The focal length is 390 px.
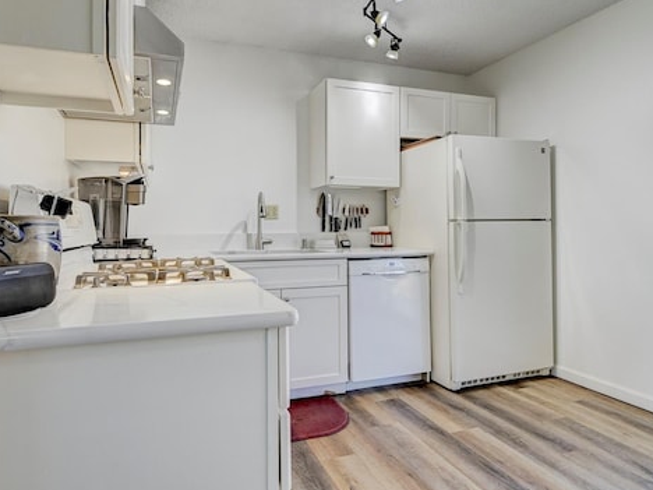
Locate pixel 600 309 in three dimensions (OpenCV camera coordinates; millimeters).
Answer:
(1680, 394, 2639)

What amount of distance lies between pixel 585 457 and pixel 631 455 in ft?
0.69

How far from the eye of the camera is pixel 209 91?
2.69m

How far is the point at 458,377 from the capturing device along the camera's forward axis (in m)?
2.55

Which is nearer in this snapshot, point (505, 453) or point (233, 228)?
point (505, 453)

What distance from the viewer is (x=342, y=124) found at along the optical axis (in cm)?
278

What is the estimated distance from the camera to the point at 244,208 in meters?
2.81

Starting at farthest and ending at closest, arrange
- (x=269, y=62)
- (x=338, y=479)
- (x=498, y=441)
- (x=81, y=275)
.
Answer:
(x=269, y=62) → (x=498, y=441) → (x=338, y=479) → (x=81, y=275)

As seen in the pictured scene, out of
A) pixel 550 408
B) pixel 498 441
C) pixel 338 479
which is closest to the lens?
pixel 338 479

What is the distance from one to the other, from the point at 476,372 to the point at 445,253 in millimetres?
769

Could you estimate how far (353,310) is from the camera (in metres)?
2.48

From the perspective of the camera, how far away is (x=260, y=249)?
2.74 metres

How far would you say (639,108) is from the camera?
2.43 metres

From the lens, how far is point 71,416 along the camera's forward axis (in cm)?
66

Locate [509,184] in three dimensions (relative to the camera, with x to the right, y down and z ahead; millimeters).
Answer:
(1187, -398, 2714)

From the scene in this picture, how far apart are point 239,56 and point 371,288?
1.90m

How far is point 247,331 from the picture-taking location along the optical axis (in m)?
0.78

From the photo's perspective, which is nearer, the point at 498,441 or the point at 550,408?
the point at 498,441

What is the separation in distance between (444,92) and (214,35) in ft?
5.93

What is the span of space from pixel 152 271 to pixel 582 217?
2674 mm

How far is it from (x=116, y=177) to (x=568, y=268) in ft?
9.59

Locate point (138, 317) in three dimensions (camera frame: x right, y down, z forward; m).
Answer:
(-0.36, 0.14, 0.72)

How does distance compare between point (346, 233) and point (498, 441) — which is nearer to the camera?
point (498, 441)
